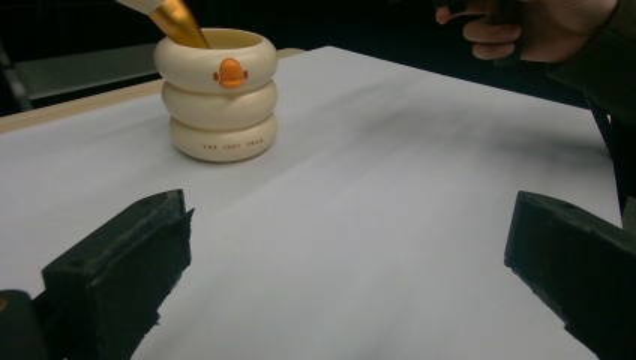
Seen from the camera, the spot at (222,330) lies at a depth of 17.6 cm.
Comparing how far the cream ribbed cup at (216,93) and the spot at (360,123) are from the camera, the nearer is the cream ribbed cup at (216,93).
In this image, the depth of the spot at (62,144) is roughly 30.6 cm.
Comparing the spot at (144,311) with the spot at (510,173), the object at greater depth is the spot at (510,173).
